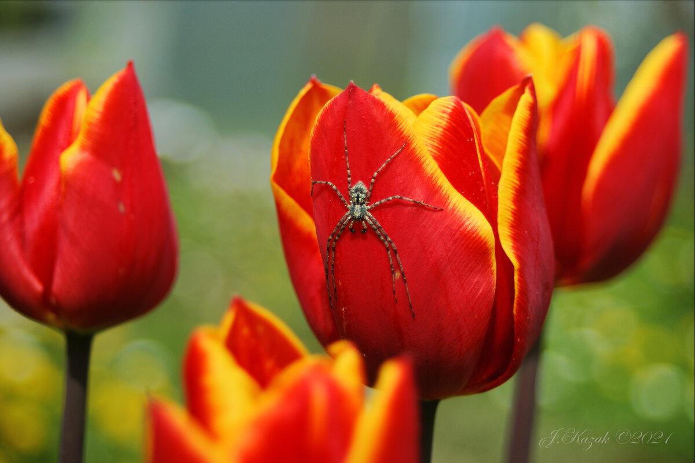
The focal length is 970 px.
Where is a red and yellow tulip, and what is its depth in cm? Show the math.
Pixel: (435, 242)
Edge pixels: (313, 77), (510, 375)
Size in the image = √((510 - 313)² + (375 - 77)²) = 357 px
True size ≈ 5.8 cm
Depth = focal length × true size / size in the image = 970 × 5.8 / 357 = 15.8 cm
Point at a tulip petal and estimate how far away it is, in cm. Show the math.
Pixel: (414, 240)
Edge pixels: (348, 87), (454, 390)
Size in the image = √((454 - 348)² + (390 - 87)²) = 321 px
True size ≈ 5.2 cm
Depth = focal length × true size / size in the image = 970 × 5.2 / 321 = 15.7 cm
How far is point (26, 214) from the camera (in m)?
0.182
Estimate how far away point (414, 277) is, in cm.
15.5
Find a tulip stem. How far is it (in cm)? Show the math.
Pixel: (74, 397)
Edge pixels: (70, 462), (79, 333)
Size in the image = √((79 - 70)² + (462 - 333)²) = 129 px
True size ≈ 2.4 cm
Depth = focal length × true size / size in the image = 970 × 2.4 / 129 = 18.0 cm
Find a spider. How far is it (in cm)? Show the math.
Pixel: (367, 219)
Edge pixels: (343, 120), (396, 303)
Size in the image = √((396 - 343)² + (303 - 120)²) = 191 px
True size ≈ 3.1 cm
Depth = focal length × true size / size in the image = 970 × 3.1 / 191 = 15.7 cm
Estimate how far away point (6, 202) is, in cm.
18.0
